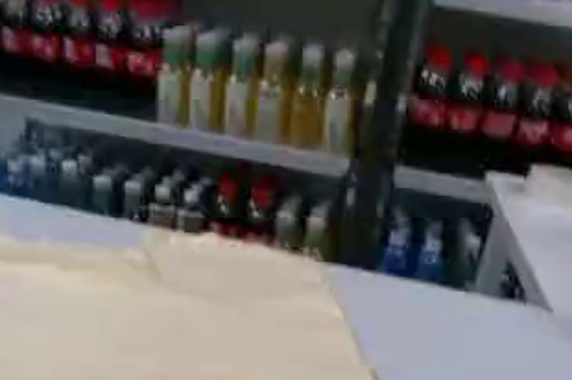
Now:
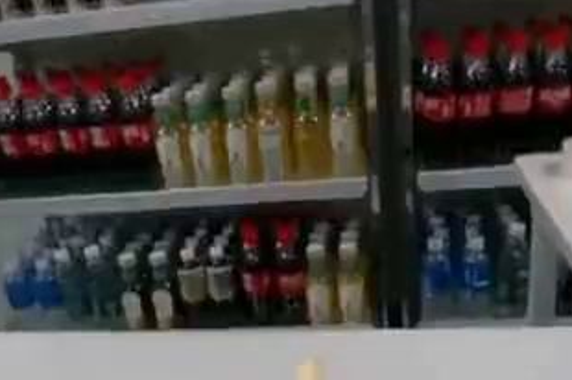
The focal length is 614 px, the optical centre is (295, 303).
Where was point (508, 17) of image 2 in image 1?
[508, 49]
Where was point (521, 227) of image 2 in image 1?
[476, 241]
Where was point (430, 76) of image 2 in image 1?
[428, 82]
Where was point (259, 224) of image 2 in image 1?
[237, 181]
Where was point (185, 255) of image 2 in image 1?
[160, 192]
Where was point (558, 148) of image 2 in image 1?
[526, 172]
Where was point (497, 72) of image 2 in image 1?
[488, 95]
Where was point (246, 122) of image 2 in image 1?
[249, 80]
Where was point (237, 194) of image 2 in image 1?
[224, 145]
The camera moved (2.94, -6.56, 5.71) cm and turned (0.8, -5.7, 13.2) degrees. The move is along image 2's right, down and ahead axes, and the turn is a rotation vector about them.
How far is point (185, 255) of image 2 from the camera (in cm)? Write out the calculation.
Match in image 1: (160, 192)
Lens distortion: small
Without the rotation = (160, 192) rotated by (-0.8, 5.7, -13.2) degrees = (202, 229)
Parallax in y = 229 - 255 = -26 px
Pixels from centre = 229 - 303 = -74 px
Depth = (focal length × move down - pixels from centre × move ahead) / parallax = (614 × (-6.56) - (-74) × 5.71) / (-26) = (-4027.84 - (-422.54)) / (-26) = -3605.3 / (-26) = 138.7 cm
